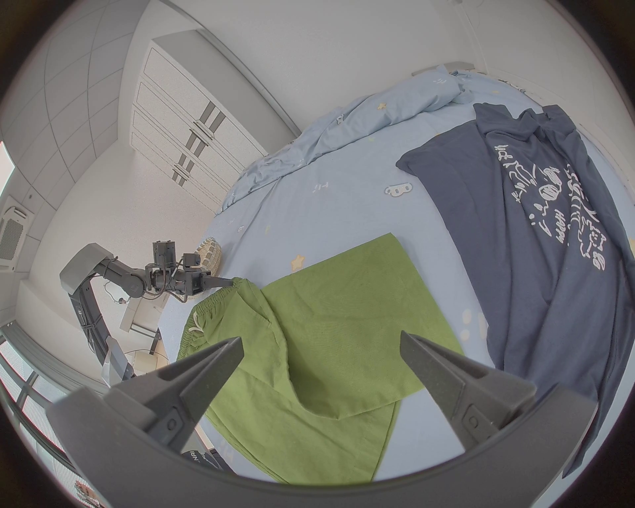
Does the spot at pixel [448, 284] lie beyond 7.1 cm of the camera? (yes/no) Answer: yes
